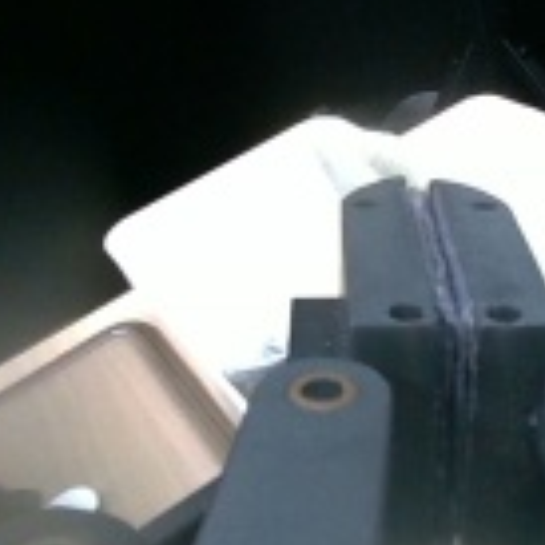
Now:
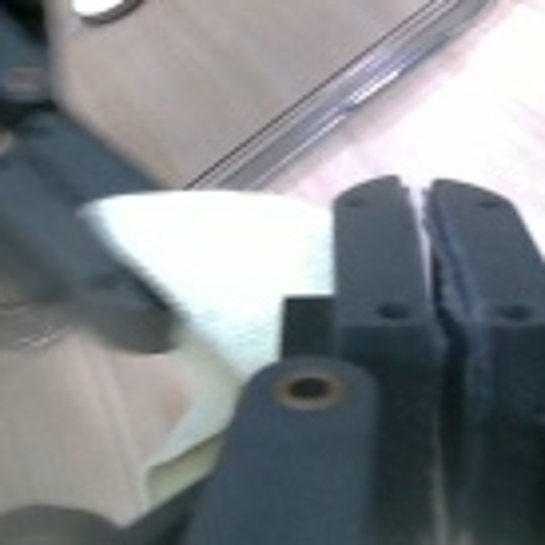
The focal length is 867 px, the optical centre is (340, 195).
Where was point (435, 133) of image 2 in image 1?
out of view
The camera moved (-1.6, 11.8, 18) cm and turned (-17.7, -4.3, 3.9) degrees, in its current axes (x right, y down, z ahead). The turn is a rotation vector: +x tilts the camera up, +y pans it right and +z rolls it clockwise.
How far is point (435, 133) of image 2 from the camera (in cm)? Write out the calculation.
In image 1: out of view, so can't triangulate
Depth ≈ 24.3 cm
